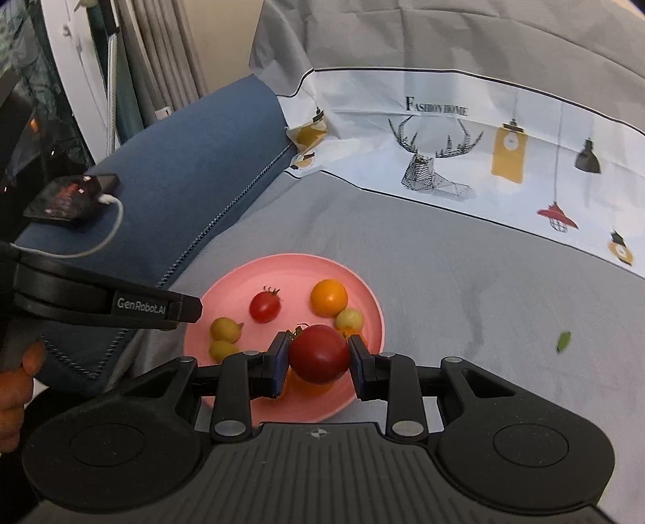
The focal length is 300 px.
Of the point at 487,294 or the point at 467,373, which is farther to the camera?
the point at 487,294

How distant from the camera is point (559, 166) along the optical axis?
1.322 ft

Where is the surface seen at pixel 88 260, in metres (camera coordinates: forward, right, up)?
(0.235, -0.229, 0.009)

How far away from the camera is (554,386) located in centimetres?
22.2

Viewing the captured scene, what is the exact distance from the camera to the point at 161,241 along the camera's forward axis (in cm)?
32.1

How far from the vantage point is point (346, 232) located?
0.41 m

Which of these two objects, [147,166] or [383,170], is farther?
[383,170]

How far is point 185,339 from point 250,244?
15.3 centimetres

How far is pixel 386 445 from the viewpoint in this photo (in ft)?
0.17

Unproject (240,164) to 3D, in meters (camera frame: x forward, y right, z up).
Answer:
(0.432, -0.121, 0.161)

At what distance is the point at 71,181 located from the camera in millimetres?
271

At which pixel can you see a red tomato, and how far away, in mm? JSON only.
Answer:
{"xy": [319, 354], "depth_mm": 127}

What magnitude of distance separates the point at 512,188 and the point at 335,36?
43.0cm

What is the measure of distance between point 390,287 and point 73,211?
360 mm

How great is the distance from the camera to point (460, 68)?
16.12 inches

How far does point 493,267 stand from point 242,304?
12.14 inches

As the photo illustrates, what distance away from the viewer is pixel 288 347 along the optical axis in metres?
0.13

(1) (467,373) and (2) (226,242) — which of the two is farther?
(2) (226,242)
